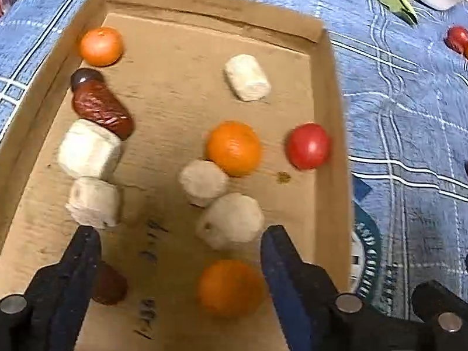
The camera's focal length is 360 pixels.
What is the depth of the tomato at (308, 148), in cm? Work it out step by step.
Physical size ≈ 3.1 cm
Edges: (295, 128), (320, 165)
Size in the image = √((320 - 295)² + (165 - 128)²) = 45 px
Depth = focal length · physical size / size in the image = 360 · 3.1 / 45 = 24.8 cm
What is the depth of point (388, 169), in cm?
25.6
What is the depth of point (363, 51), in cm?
32.9
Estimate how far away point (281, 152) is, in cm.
25.3
